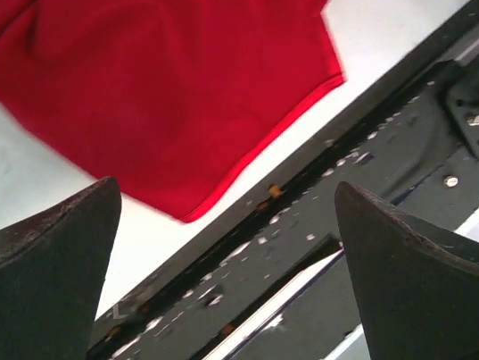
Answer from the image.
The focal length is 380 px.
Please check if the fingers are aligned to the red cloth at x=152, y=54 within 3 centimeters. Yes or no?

No.

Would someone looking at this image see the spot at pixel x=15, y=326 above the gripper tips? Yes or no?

No.

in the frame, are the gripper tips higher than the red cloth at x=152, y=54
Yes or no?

No.

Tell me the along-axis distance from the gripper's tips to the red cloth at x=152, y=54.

Still 0.123 meters.

